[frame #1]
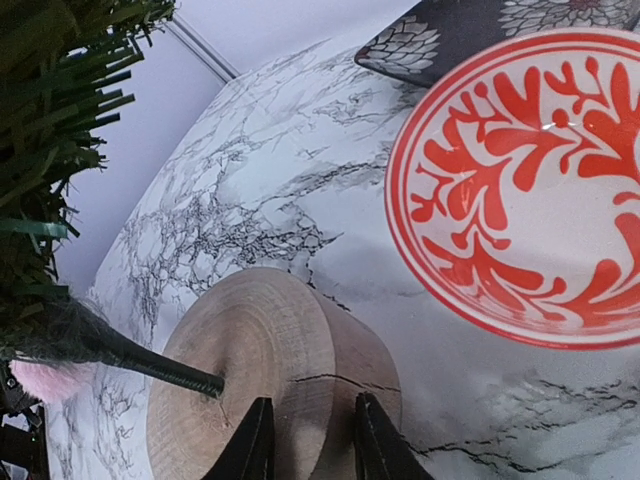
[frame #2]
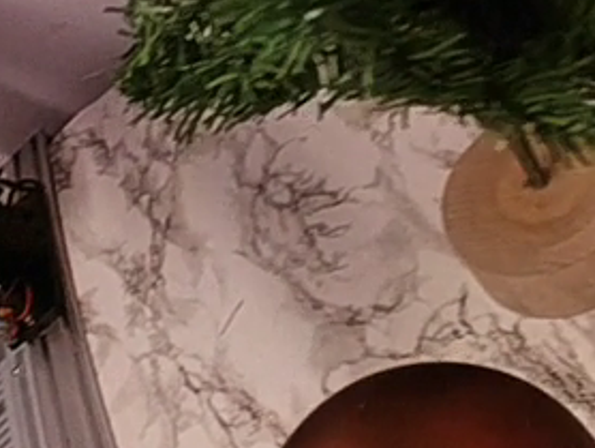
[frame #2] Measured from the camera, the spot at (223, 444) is 44.5 cm away.
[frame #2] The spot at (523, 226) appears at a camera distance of 35.5 cm.
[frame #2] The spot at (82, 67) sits 83.1 cm from the camera.
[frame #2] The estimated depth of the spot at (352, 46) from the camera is 18.1 cm.
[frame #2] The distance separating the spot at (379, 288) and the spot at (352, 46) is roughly 28.1 cm.
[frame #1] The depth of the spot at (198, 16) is 55.1 cm.
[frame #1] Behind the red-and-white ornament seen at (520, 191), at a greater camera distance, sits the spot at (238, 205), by 18.2 cm.
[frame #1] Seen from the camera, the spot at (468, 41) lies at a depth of 20.3 cm.
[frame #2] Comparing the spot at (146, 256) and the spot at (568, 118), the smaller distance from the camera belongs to the spot at (568, 118).
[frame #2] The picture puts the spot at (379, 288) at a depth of 44.7 cm.
